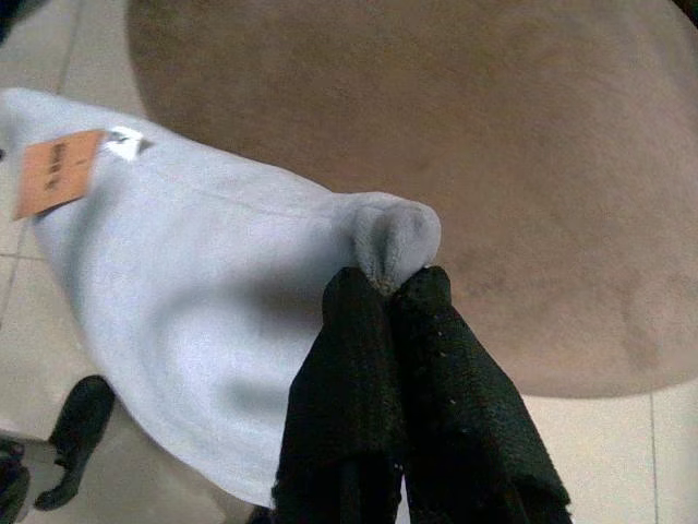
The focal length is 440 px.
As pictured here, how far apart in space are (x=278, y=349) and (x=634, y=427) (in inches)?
38.43

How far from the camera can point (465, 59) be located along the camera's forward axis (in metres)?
0.43

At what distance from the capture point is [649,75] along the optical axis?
476mm

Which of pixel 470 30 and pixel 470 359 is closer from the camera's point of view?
pixel 470 359

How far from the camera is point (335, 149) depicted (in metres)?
0.39

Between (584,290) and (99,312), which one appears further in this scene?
(584,290)

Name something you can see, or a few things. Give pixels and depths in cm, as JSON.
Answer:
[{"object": "small orange paper tag", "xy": [60, 186], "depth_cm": 19.9}, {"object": "soft pale grey fabric pillow", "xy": [197, 317], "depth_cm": 13.6}]

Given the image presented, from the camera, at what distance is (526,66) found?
440 mm

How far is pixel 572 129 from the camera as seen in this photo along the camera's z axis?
1.416ft

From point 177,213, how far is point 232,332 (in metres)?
0.06

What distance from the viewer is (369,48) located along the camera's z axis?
16.37 inches

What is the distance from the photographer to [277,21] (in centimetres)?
41.7

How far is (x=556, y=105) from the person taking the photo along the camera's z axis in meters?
0.43

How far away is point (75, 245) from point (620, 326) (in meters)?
0.44

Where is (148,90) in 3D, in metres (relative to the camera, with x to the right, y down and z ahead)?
(-0.192, -0.159, 0.423)

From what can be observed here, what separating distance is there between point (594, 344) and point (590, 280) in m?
0.06

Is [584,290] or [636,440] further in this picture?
[636,440]

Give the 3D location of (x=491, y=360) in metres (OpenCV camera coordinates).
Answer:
(0.022, 0.016, 0.069)
